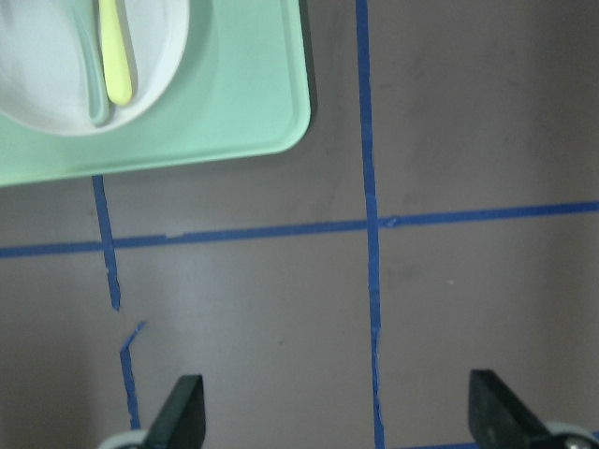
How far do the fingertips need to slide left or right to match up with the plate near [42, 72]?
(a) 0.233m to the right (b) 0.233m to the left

(b)

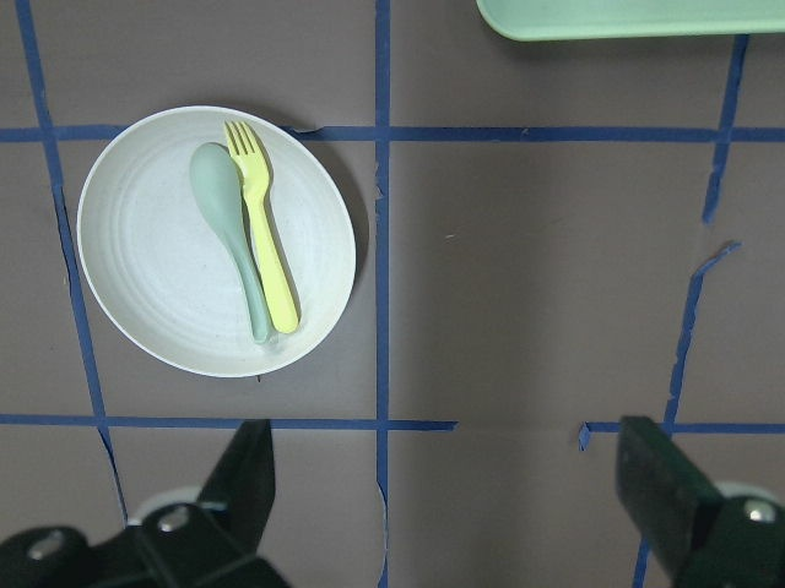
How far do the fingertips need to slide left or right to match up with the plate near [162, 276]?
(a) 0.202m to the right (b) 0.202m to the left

(b)

